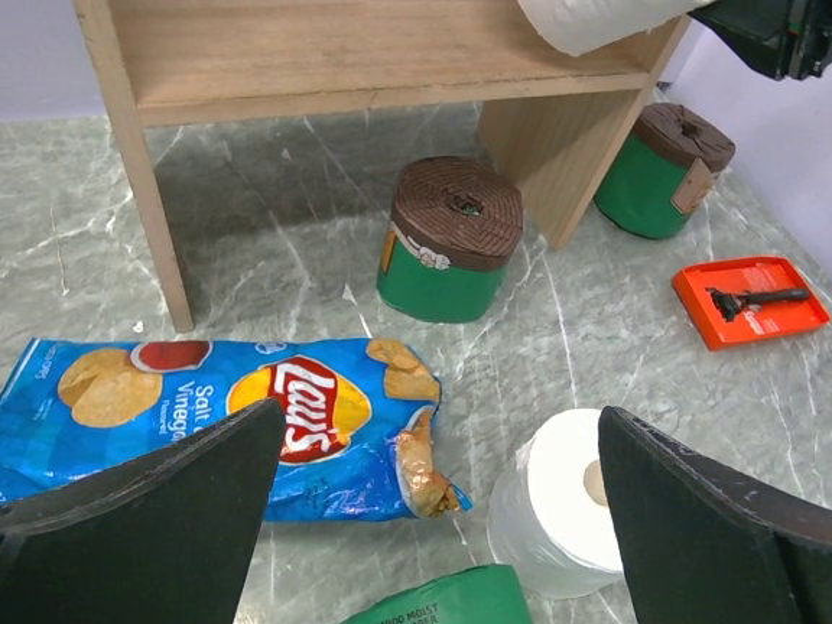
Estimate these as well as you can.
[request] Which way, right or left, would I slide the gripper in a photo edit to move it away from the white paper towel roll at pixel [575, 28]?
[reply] left
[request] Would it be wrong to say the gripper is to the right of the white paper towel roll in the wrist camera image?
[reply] yes
